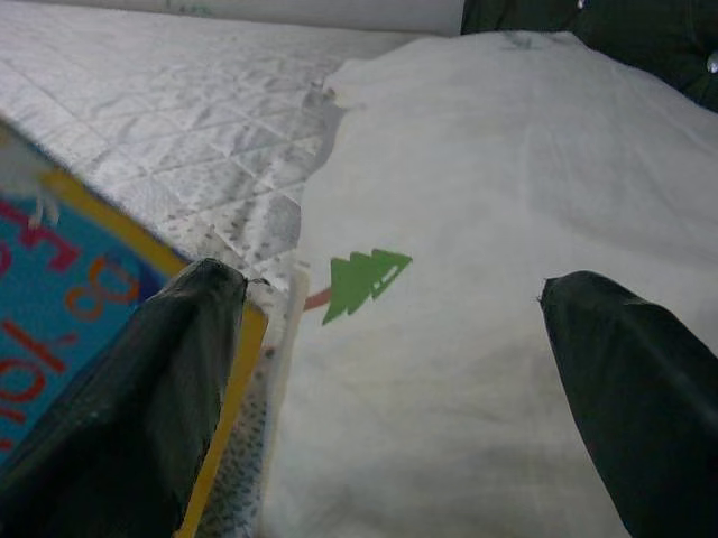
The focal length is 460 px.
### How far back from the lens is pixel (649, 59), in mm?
approximately 457mm

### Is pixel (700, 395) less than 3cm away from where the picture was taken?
no

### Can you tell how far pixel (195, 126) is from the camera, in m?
approximately 0.637m

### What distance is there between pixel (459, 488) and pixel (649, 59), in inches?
approximately 19.1in

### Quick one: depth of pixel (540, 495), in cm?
approximately 14.8cm

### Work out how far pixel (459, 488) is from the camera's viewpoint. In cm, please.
approximately 15.5cm

